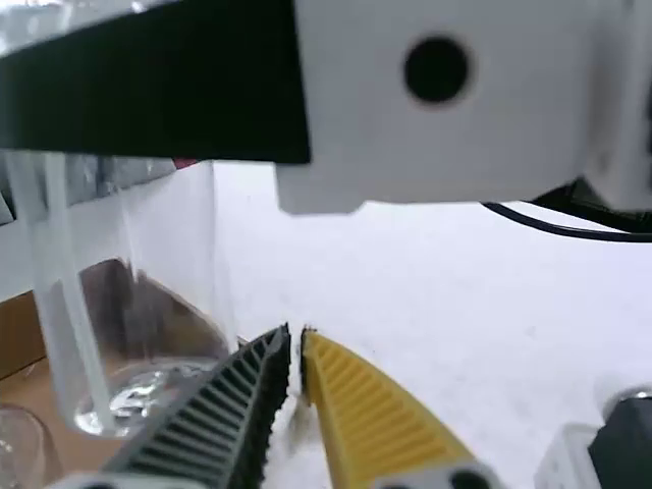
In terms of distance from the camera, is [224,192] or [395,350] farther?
[224,192]

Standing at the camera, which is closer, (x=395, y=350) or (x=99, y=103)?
(x=99, y=103)

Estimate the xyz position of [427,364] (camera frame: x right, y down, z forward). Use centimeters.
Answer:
(6.8, 8.0, 31.2)

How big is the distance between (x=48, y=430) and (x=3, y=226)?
260 millimetres

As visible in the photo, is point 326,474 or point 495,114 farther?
point 326,474

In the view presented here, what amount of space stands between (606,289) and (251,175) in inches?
16.06

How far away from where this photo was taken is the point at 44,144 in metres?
0.080

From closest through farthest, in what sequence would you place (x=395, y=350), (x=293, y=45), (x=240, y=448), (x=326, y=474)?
(x=293, y=45) → (x=240, y=448) → (x=326, y=474) → (x=395, y=350)

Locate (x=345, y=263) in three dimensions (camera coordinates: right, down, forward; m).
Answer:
(0.017, 0.016, 0.417)

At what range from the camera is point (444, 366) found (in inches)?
12.27

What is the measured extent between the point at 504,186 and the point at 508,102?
0.039ft

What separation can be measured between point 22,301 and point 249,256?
180 mm

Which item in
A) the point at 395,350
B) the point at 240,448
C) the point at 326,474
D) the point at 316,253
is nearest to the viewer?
the point at 240,448

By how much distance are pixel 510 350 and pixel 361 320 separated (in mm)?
109

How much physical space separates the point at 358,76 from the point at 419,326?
303 mm

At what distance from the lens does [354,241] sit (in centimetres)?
45.3

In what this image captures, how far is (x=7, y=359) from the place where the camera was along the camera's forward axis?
281 millimetres

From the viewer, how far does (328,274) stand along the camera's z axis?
15.71 inches

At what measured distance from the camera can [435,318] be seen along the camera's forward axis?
35.6 centimetres

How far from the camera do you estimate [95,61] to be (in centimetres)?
7.0

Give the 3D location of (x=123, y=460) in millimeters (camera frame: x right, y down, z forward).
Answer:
(-34, 36, 78)

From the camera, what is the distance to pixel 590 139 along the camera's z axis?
0.063m

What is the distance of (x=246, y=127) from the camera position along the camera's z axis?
67 mm
